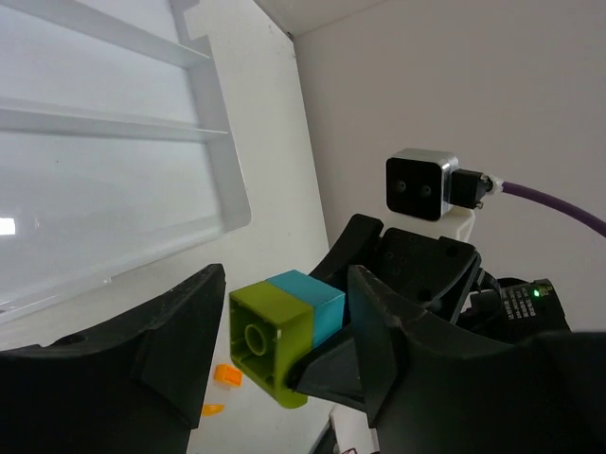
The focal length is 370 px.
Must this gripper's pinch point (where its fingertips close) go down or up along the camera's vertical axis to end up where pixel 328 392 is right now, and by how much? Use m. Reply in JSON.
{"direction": "down", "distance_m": 0.050}

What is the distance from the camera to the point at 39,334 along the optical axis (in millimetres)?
221

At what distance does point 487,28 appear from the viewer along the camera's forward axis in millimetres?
650

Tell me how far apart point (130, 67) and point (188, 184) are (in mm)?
114

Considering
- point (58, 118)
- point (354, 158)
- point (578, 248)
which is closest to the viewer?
point (58, 118)

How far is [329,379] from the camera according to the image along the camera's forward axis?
153 millimetres

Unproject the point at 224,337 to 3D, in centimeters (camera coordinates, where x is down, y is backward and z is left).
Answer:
(11.0, -38.7, 8.4)

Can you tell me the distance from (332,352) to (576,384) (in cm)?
12.4

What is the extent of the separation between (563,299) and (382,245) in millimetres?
563

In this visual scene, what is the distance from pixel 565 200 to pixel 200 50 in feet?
2.02

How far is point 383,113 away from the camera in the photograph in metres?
0.73

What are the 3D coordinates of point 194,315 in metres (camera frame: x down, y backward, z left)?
(0.025, -0.110, 0.033)

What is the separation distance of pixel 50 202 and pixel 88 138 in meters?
0.06

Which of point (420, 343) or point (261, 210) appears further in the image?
point (261, 210)

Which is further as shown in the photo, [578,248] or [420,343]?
[578,248]

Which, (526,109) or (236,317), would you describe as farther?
(526,109)

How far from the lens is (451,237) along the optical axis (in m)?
0.23

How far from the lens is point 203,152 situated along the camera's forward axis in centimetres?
39.9

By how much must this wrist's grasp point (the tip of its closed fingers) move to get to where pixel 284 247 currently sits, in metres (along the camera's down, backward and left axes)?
(0.006, -0.404, 0.025)

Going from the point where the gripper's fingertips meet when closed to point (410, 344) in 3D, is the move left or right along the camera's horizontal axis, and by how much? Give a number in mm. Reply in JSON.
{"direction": "right", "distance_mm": 26}

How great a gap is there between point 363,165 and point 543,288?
53.7 cm

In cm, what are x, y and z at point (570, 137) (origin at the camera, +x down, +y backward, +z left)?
(-15.9, -61.3, -44.5)

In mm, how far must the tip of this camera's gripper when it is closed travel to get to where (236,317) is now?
28

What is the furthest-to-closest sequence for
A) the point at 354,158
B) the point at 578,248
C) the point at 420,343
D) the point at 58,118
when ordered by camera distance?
the point at 354,158 > the point at 578,248 > the point at 58,118 > the point at 420,343

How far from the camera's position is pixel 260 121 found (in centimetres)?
54.9

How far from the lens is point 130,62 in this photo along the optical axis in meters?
0.32

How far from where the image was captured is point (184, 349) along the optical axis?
0.329ft
